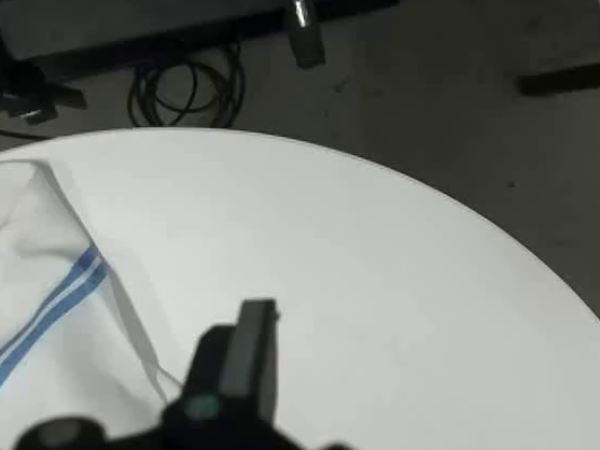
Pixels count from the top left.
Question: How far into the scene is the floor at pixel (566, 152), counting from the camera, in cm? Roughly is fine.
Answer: Maybe 134cm.

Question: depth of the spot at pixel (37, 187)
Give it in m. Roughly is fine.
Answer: 0.62m from the camera.

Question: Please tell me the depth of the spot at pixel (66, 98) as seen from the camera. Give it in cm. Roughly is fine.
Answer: That's 64cm.

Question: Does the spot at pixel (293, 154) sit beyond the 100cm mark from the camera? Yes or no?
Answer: no

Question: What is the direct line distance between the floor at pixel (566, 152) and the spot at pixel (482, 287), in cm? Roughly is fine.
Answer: 79cm or so.

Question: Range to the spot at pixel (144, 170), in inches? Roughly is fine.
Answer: About 25in from the camera.

